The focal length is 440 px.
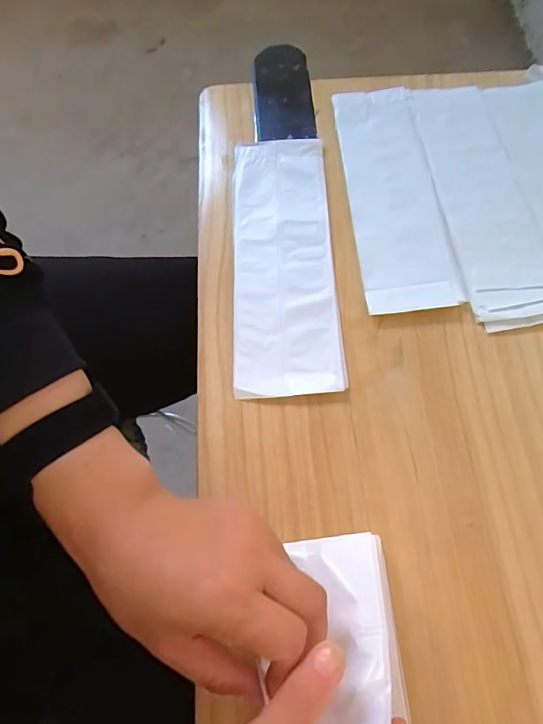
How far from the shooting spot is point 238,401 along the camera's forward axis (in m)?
0.35

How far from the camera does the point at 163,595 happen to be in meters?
0.23

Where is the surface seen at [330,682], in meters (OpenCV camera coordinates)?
(0.029, 0.143, 0.214)

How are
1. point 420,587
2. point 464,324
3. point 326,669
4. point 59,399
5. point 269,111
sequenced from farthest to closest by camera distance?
point 269,111
point 464,324
point 420,587
point 59,399
point 326,669

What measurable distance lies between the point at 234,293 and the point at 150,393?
147 mm

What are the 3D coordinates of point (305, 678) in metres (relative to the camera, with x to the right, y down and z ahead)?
(0.018, 0.142, 0.216)

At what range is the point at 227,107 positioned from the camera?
438 millimetres

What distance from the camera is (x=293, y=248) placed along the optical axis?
1.248ft

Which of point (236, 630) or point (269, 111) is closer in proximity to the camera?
point (236, 630)

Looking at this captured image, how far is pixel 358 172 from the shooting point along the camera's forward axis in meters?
0.40

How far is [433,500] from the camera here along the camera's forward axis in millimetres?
318

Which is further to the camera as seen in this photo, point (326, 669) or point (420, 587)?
point (420, 587)

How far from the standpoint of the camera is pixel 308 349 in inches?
13.86

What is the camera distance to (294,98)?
0.45 metres

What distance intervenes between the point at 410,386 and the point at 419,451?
0.05 m

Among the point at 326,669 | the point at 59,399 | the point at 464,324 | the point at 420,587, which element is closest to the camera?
the point at 326,669

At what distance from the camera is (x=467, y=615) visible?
29.6 centimetres

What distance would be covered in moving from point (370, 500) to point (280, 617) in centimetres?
12.1

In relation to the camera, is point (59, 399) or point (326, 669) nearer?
point (326, 669)

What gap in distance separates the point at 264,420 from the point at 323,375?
56mm

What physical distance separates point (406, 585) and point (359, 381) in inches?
5.60

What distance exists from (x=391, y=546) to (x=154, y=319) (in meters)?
0.30

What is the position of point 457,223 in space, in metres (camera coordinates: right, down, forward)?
(0.174, -0.130, 0.377)
